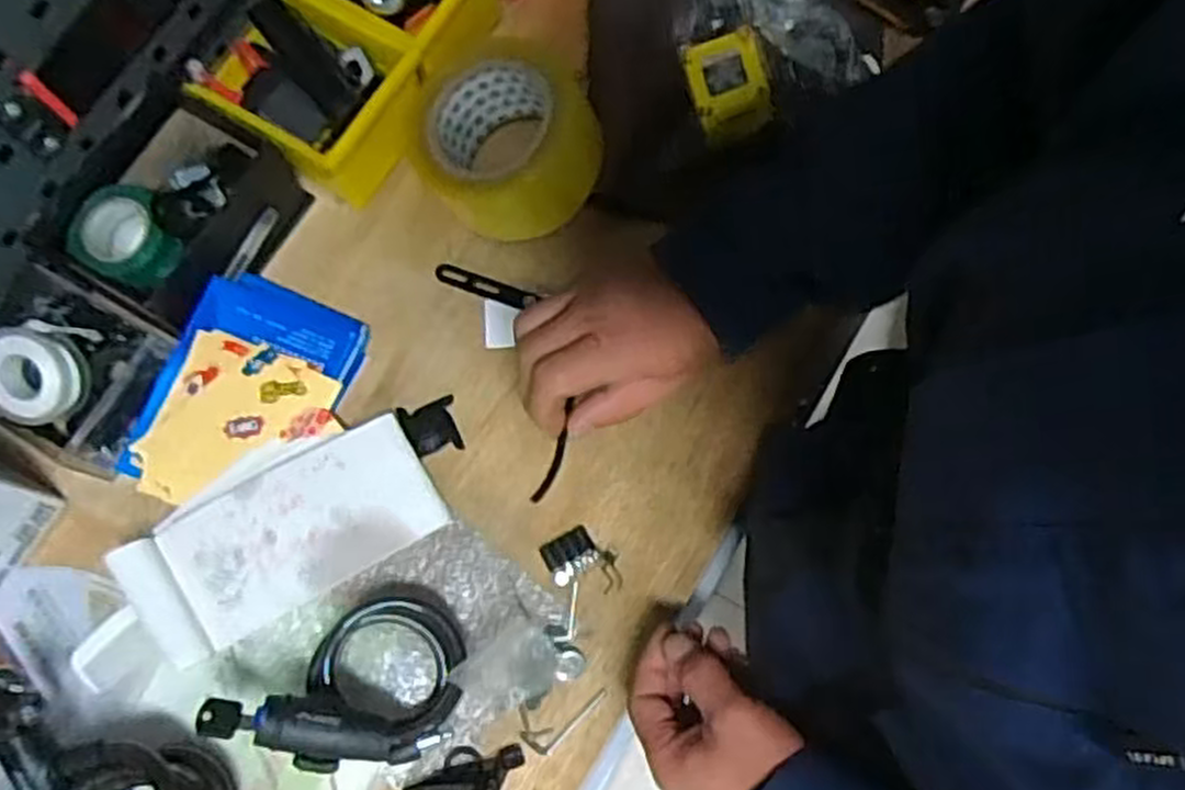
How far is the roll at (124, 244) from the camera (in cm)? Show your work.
Edges: (65, 245), (183, 245)
True size: about 7.6 cm
Size in the image = 183 - 65 = 118 px
Focal length: about 870 px
Depth = focal length * true size / size in the image = 870 * 7.6 / 118 = 56.0 cm
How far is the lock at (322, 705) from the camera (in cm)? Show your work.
Edges: (205, 738), (431, 592)
True size: about 16.0 cm
Size in the image = sqrt((431 - 205)^2 + (738 - 592)^2) = 269 px
Depth = focal length * true size / size in the image = 870 * 16.0 / 269 = 51.7 cm
